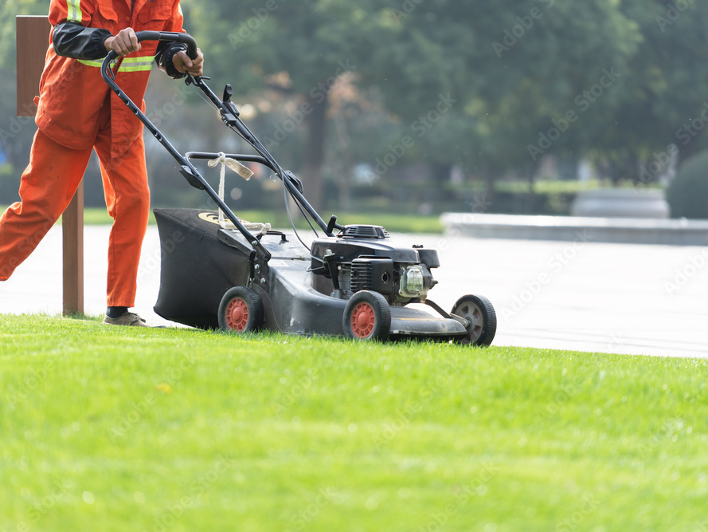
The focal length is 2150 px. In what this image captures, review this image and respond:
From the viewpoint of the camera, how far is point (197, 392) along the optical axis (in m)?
7.47

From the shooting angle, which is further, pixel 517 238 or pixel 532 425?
pixel 517 238

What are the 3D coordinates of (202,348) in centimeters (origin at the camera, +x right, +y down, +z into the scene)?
(-64, 35, 906)

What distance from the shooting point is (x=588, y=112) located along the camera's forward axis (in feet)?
220

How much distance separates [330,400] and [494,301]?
39.6 ft

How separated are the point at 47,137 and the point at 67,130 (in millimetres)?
128

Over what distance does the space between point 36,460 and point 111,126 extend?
5.55 m

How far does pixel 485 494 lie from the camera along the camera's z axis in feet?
19.6

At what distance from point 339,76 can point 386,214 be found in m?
21.4

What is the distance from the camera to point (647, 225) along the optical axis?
4068 centimetres

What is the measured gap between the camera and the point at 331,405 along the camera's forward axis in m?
7.43

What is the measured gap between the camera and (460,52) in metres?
56.9

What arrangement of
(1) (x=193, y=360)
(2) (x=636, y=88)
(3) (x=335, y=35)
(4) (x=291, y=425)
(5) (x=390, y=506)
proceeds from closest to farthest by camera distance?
(5) (x=390, y=506) → (4) (x=291, y=425) → (1) (x=193, y=360) → (3) (x=335, y=35) → (2) (x=636, y=88)

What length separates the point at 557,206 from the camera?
75.9 metres

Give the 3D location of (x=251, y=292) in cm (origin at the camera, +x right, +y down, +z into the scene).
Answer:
(-53, 14, 1116)

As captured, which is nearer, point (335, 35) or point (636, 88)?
point (335, 35)

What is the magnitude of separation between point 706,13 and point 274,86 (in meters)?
13.2

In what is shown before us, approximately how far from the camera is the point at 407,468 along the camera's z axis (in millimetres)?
6262

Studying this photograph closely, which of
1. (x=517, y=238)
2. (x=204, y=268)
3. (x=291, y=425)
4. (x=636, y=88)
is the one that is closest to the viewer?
(x=291, y=425)

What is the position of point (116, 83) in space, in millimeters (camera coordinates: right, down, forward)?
(-1316, -1011, 11899)

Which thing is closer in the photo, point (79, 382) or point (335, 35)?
point (79, 382)

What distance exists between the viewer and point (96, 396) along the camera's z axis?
7356 mm

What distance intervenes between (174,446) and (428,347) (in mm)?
3542
